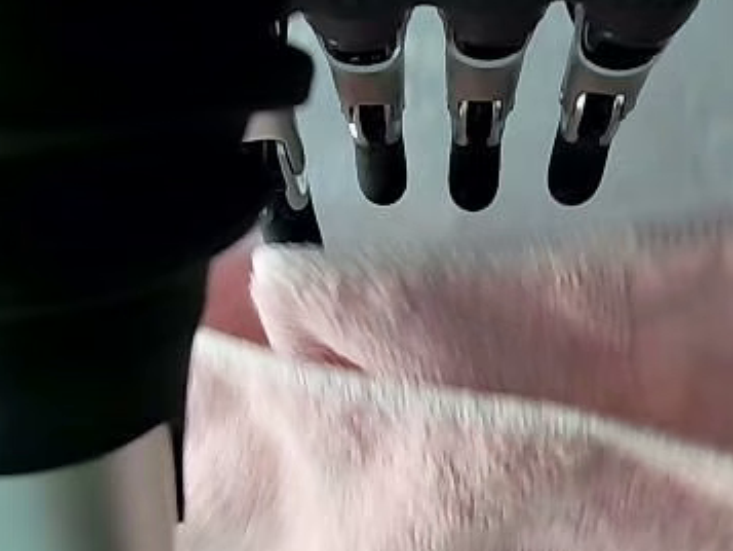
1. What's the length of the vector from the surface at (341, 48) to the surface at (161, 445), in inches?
3.5 in
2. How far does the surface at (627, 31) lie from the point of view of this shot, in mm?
114 mm
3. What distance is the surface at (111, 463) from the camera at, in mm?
70 mm
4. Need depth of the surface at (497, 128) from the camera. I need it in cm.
16.9 cm
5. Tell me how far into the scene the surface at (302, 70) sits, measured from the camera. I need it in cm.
7.9 cm
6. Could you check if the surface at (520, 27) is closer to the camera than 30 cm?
yes
